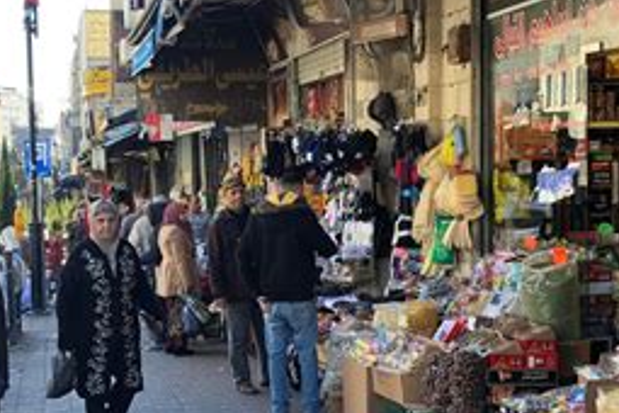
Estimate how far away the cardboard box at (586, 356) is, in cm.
650.0
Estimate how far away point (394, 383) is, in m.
6.715
